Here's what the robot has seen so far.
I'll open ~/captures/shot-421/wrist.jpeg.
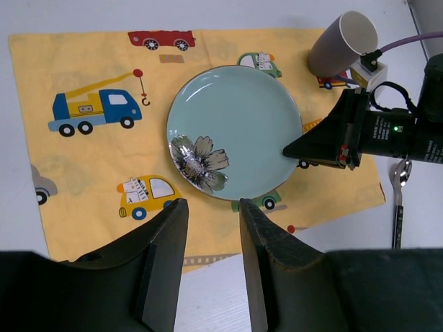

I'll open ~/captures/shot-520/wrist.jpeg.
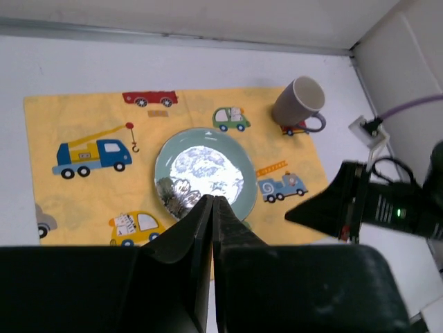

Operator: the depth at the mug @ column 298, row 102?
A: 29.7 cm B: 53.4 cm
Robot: B
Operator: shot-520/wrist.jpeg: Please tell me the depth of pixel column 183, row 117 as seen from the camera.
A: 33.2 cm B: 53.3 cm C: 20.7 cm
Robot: B
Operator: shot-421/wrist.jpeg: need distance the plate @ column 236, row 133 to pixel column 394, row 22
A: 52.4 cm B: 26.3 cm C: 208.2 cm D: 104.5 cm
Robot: A
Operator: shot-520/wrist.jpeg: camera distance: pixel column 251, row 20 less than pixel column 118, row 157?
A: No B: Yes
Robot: A
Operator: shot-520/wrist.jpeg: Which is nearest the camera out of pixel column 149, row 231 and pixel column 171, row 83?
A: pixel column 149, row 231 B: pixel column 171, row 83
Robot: A
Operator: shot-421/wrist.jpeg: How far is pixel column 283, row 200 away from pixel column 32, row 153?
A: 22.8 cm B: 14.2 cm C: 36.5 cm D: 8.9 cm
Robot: C
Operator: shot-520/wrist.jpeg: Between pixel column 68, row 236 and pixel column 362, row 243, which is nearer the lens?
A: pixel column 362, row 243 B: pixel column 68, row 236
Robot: B
